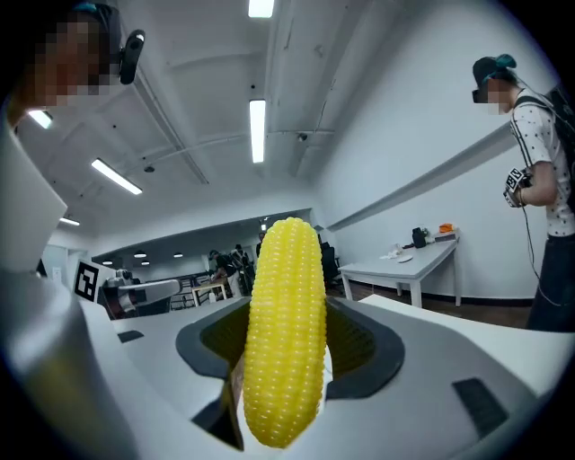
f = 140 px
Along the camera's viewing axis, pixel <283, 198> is 3.6 metres out.
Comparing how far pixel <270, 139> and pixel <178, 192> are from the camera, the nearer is pixel <270, 139>.
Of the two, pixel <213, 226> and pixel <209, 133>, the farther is pixel <213, 226>.
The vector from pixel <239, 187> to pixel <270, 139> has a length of 1.5 metres.
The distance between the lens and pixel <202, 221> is 3.1 metres.
